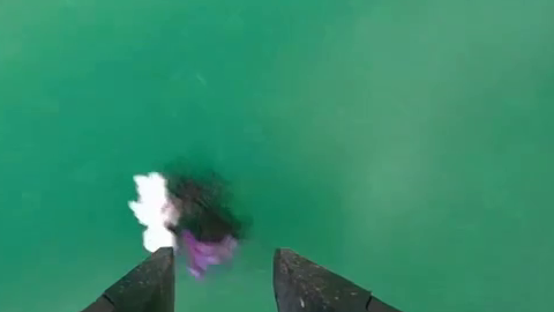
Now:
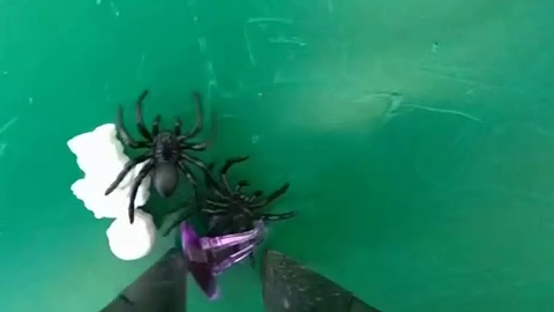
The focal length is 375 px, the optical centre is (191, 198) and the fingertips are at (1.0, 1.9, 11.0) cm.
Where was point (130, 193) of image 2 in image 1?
[169, 212]
